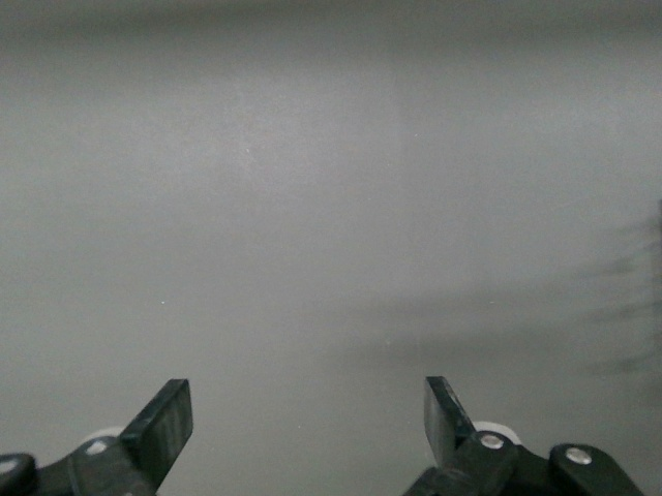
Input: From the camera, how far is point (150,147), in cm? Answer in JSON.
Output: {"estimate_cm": 54.9}
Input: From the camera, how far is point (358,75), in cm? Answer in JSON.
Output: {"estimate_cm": 53.3}
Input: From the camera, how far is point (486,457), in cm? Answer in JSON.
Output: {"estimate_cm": 9.9}
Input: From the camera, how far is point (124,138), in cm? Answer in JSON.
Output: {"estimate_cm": 54.8}
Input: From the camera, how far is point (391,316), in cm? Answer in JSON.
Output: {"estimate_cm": 57.0}
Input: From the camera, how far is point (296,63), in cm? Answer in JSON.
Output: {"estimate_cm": 53.3}
